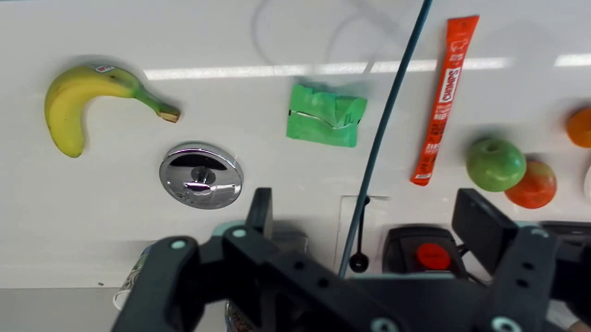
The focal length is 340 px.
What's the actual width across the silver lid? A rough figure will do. The real width of the silver lid is roughly 13 cm.
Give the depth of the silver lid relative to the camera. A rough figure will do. The depth of the silver lid is 52 cm.
